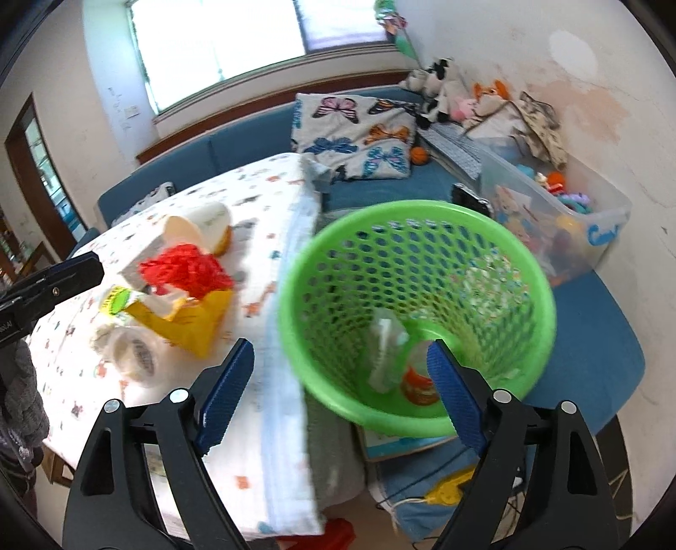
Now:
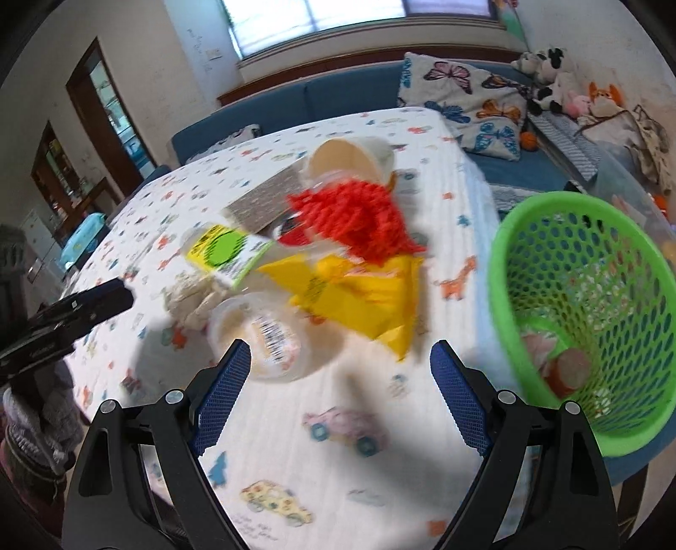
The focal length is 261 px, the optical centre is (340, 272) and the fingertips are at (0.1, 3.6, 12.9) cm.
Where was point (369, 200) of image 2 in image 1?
[183, 258]
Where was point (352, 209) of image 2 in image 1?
[173, 266]
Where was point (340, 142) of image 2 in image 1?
[175, 217]
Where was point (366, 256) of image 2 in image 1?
[193, 295]
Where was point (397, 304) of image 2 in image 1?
[195, 322]
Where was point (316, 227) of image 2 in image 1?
[152, 282]
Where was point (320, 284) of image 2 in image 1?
[150, 314]
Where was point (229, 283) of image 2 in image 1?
[121, 324]
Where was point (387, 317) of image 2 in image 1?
[191, 333]
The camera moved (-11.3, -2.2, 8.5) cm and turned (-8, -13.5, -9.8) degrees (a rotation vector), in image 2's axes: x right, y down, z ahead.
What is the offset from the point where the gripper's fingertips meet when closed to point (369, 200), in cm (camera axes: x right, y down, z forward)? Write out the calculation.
Same point in image 1: (183, 258)
Lens distortion: too large to triangulate
Depth by eye ≈ 16.9 cm
Right of the camera = (x − centre x) × depth ÷ focal length = (369 − 340) × 16.9 ÷ 261 = 1.9 cm
Down from the camera = (y − centre y) × depth ÷ focal length = (200 − 272) × 16.9 ÷ 261 = -4.7 cm
Offset = (right, down, depth) − fingertips = (1.9, -4.7, 16.9) − (0.1, 3.6, 12.9) = (1.8, -8.3, 4.0) cm
Would closing now pinch that exact spot? no
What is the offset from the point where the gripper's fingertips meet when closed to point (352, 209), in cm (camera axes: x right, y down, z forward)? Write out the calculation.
Same point in image 1: (173, 266)
Lens distortion: too large to triangulate
Depth by eye ≈ 16.6 cm
Right of the camera = (x − centre x) × depth ÷ focal length = (352 − 340) × 16.6 ÷ 261 = 0.8 cm
Down from the camera = (y − centre y) × depth ÷ focal length = (209 − 272) × 16.6 ÷ 261 = -4.0 cm
Offset = (right, down, depth) − fingertips = (0.8, -4.0, 16.6) − (0.1, 3.6, 12.9) = (0.7, -7.6, 3.7) cm
Would closing now pinch that exact spot? no
